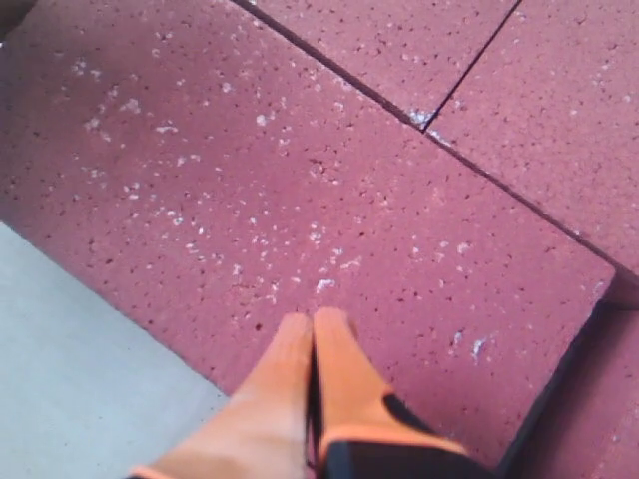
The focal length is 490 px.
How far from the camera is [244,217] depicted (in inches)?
6.98

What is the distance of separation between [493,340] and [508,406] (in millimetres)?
22

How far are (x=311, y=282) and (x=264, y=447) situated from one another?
0.359 feet

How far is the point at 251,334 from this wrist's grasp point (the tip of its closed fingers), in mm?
56

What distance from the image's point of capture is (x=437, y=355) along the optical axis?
0.558ft

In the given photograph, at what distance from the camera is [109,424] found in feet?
0.683

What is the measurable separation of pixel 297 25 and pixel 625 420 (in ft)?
0.596

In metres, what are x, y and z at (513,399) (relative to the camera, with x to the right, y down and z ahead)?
(0.066, 0.061, 0.168)

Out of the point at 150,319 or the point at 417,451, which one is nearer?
the point at 417,451

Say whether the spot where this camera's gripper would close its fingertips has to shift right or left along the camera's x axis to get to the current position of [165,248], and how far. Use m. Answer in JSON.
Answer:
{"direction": "left", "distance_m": 0.054}

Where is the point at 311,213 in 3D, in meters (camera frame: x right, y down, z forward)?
(-0.003, -0.002, 0.178)

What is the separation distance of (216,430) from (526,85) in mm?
169

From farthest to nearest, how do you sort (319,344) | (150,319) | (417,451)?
(150,319), (319,344), (417,451)

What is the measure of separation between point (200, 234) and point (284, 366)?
0.316ft

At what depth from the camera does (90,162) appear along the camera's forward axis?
0.587 ft

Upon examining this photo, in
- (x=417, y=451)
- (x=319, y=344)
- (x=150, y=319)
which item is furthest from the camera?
(x=150, y=319)

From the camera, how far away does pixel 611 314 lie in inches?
7.49

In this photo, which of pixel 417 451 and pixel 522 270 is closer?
pixel 417 451

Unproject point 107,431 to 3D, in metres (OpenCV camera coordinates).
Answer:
(-0.088, 0.089, 0.208)

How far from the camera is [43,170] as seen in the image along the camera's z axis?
17.8 centimetres

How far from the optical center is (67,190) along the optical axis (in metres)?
0.177

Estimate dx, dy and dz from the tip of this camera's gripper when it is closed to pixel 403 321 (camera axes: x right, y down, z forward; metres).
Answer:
(0.030, 0.004, 0.052)

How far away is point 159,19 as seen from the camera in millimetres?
190

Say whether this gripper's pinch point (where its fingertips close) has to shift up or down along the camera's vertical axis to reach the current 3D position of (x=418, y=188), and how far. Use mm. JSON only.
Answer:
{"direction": "up", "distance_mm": 43}

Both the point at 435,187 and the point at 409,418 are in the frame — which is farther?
the point at 435,187

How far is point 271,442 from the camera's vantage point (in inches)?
2.61
